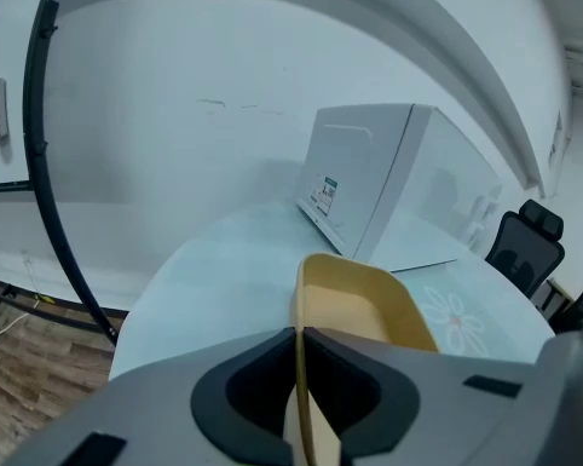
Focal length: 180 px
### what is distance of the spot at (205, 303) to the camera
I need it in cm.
Roughly 18.0 cm from the viewpoint.

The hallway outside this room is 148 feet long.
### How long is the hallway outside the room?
The hallway is 148 feet long.

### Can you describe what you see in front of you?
A pale table with a flower design stands against a white wall, holding a white box-shaped appliance with a label on it. A yellow container is right at your gripper's fingers. A black office chair is off to the right, and wood-look flooring and a black metal frame are on the left.

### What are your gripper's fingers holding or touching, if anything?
A yellow container

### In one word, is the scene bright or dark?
Bright

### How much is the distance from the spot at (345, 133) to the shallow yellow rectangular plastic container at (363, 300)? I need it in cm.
It's about 26.6 cm.

